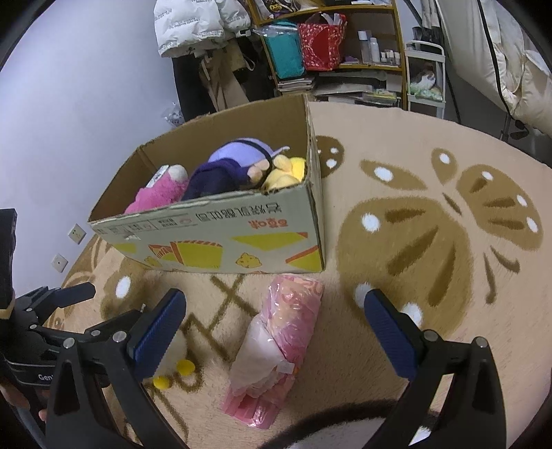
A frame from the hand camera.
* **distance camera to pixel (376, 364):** 12.7 centimeters.
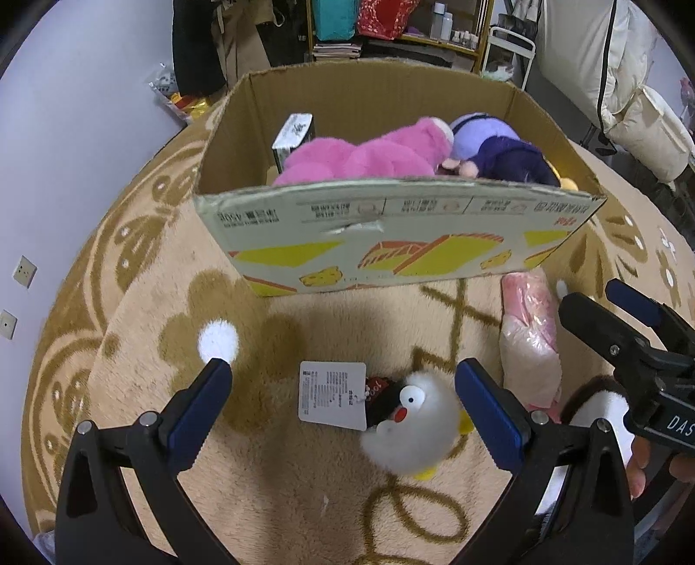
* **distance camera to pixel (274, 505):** 12.3 centimeters.
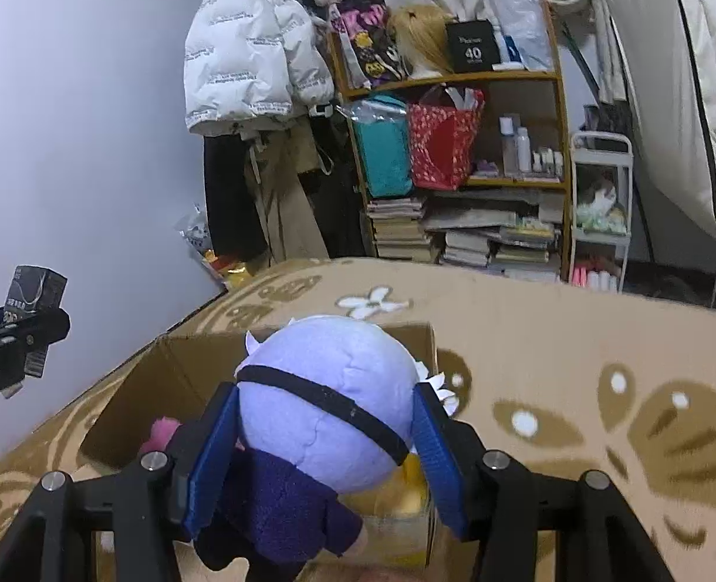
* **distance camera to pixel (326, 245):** 133.4 centimeters.
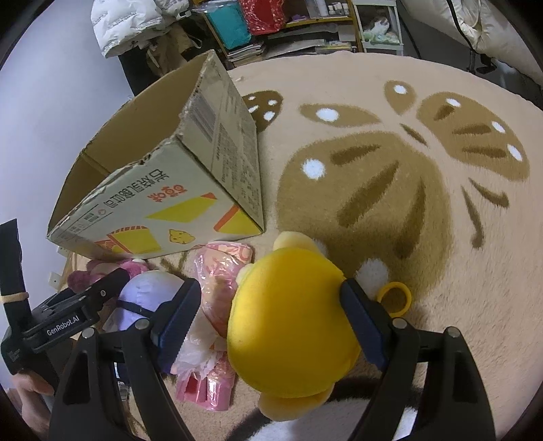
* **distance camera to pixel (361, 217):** 14.5 centimeters.
